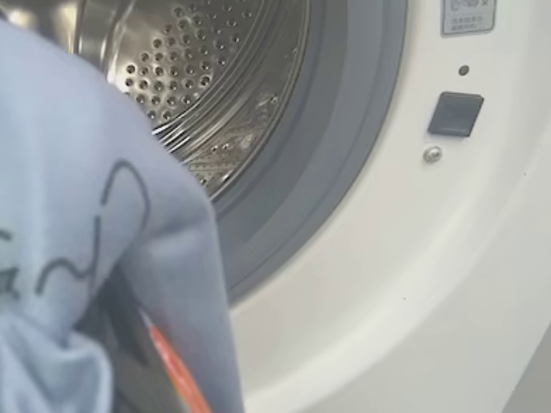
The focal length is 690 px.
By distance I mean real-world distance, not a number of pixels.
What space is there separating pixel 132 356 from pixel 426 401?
402 mm

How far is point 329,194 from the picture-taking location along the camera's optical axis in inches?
14.97

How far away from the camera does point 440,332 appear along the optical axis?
1.414 ft

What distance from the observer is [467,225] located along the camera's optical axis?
1.338 ft

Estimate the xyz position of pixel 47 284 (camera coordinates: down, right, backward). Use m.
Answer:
(0.009, -0.024, -0.071)

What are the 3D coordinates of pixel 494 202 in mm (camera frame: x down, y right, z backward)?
(-3, 106, -400)

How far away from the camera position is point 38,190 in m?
0.071

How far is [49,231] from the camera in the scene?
71 mm

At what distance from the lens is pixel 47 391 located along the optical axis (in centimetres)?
7.0

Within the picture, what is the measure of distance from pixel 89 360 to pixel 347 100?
0.295 m

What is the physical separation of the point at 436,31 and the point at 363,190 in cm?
8.8

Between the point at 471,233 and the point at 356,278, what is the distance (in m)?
0.063

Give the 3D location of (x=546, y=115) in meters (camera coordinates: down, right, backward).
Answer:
(-0.045, 0.124, -0.375)

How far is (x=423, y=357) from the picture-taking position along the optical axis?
1.434 ft

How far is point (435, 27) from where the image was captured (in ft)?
1.147

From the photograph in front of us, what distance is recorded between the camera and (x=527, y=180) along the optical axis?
391mm

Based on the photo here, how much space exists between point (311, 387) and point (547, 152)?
6.94 inches
